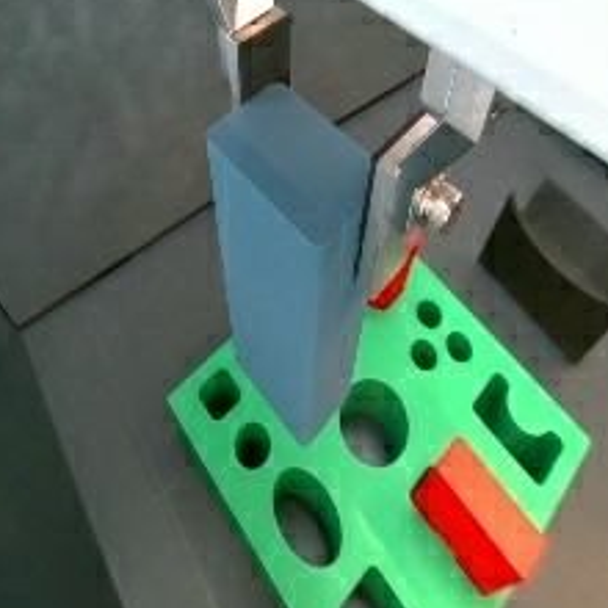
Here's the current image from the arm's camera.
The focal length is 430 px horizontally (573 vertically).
Q1. does the spot at pixel (145, 98) sit further than 20 cm away from the lens
Return JSON.
A1. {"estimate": true}

Q2. Estimate the camera's range to the spot at pixel (595, 512). Give it in cm. No need to be exact. Return JSON.
A2. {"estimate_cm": 36}

Q3. Find the real distance, not the image one, between the spot at pixel (518, 305) and the spot at pixel (559, 319). Give it in cm. No need to be exact. Return JSON.
A3. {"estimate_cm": 4}

Q4. Need the farther of the spot at pixel (493, 17) and the spot at pixel (559, 319) from the camera. Return JSON.
A4. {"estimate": "spot at pixel (559, 319)"}

